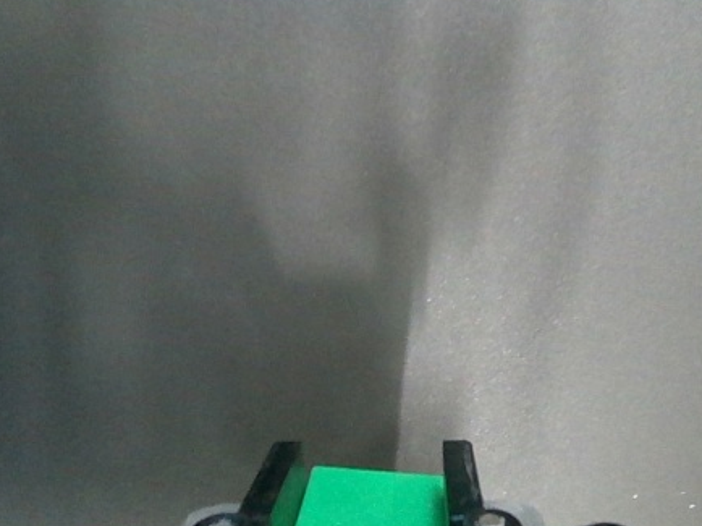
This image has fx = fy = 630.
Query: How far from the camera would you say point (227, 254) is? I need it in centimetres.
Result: 19.3cm
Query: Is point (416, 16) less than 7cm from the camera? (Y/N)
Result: N
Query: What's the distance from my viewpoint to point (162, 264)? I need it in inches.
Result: 7.7in
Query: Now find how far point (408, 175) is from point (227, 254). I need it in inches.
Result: 2.3in
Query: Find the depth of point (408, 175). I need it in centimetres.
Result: 18.2cm
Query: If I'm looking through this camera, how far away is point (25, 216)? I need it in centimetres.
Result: 19.2cm
